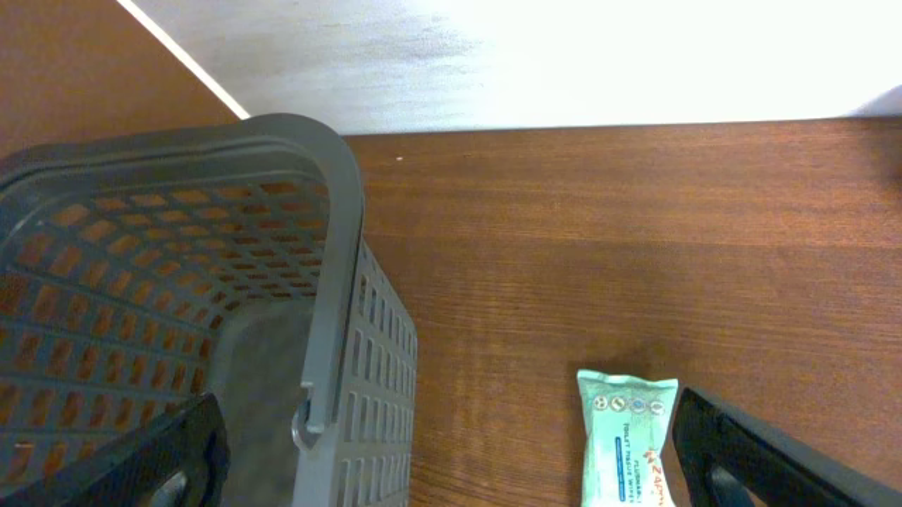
1. Reading the camera's view from left to right, is the gripper reached before the green packet at [627, 402]?
yes
2. If the green packet at [627, 402] were slid right in the camera's view with the gripper held still, would the two get closer?
no
